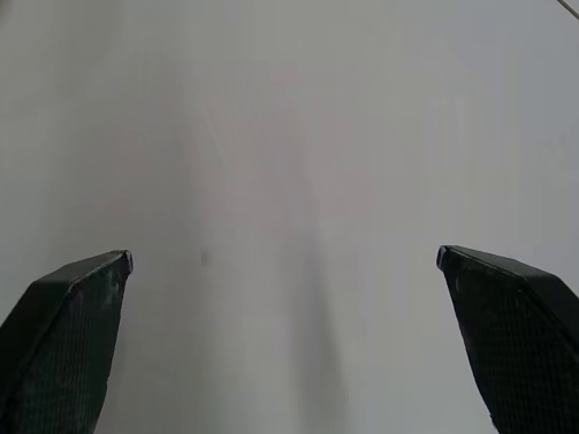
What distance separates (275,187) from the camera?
0.172 m

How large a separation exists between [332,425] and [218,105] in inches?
4.78

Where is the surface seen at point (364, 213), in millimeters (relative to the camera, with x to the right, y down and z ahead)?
(28, -1, 173)

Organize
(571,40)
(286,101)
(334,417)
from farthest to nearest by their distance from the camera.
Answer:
(571,40), (286,101), (334,417)

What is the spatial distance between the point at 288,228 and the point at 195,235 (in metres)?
0.034

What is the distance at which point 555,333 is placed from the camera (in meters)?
0.066

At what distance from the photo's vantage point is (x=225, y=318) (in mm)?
151

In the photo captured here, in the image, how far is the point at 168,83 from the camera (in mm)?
175

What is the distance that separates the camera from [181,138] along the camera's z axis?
0.172m

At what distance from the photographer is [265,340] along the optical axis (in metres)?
0.150

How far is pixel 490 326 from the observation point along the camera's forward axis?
8.2 centimetres

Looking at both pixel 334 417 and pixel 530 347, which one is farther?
pixel 334 417

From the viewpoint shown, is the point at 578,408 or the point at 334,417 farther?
the point at 334,417

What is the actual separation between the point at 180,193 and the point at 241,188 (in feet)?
0.074

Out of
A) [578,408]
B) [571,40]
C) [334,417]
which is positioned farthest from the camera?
[571,40]

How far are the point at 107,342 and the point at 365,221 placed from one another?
0.109 meters

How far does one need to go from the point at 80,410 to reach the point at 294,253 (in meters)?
0.101

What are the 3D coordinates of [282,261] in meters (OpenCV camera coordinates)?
(-0.003, 0.016, 0.162)

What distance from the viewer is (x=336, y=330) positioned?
15.5 cm

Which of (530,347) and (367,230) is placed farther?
(367,230)

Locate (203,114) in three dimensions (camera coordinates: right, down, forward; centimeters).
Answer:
(-3.3, -3.9, 17.3)

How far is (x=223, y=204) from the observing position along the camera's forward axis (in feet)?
0.545
